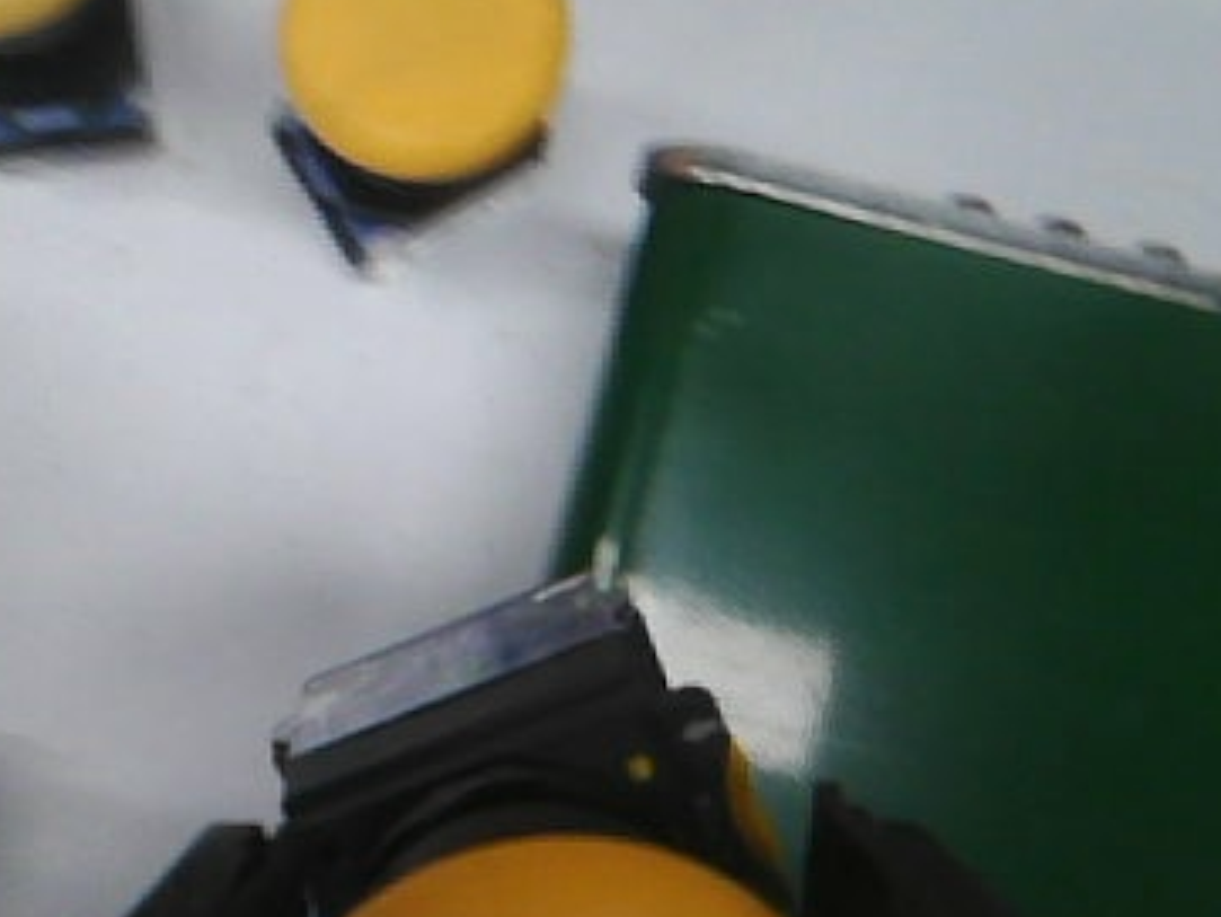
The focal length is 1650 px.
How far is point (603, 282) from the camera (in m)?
0.292
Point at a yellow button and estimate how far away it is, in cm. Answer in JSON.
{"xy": [424, 28], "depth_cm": 21.5}
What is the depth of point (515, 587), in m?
0.288
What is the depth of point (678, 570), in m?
0.220
